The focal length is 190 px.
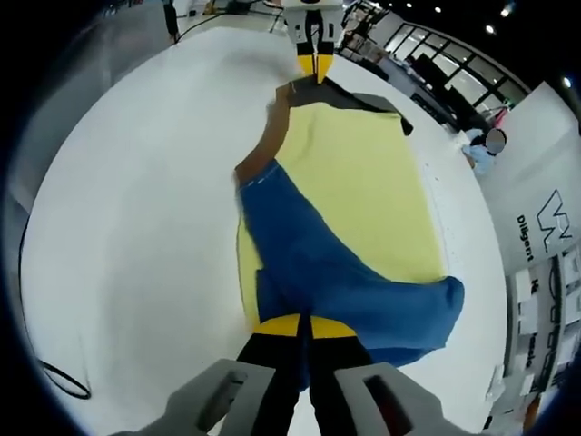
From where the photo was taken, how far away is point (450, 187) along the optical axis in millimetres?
335

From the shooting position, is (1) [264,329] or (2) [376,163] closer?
(1) [264,329]

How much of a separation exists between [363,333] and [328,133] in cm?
20.1

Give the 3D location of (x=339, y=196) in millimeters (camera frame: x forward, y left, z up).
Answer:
(169, -34, 27)

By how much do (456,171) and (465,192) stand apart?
0.07m

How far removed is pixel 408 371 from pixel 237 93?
37.2 cm

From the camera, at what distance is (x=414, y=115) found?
0.45 m

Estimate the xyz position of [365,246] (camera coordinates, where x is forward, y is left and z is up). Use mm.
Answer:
(156, -54, -16)

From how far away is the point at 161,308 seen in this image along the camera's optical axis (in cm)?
9.0

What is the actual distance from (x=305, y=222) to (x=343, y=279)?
49 mm

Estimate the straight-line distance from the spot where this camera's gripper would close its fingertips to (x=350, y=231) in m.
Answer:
0.07

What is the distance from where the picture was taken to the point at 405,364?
13.2cm

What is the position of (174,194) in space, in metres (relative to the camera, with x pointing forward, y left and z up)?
(0.120, 0.094, 0.024)

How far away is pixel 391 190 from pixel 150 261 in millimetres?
237

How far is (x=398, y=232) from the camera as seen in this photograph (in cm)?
17.2

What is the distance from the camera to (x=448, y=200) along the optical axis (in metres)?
0.30

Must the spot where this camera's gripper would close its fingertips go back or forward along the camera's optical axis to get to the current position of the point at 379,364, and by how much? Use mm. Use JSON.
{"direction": "back", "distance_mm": 72}

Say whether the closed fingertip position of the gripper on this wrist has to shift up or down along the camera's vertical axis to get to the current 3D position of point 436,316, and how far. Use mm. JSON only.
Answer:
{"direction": "down", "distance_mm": 20}

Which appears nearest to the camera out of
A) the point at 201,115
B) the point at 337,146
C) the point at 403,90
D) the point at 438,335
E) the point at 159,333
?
the point at 159,333

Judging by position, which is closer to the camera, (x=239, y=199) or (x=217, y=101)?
(x=239, y=199)

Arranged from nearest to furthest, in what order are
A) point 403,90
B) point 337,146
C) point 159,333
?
point 159,333 → point 337,146 → point 403,90

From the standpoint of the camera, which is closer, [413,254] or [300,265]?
[300,265]

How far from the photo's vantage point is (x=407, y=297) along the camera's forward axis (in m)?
0.12

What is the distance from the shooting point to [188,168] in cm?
13.1

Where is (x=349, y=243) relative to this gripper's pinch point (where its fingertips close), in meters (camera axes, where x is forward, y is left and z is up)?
(0.025, -0.028, 0.042)

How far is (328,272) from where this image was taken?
0.13 metres

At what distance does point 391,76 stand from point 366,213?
2633mm
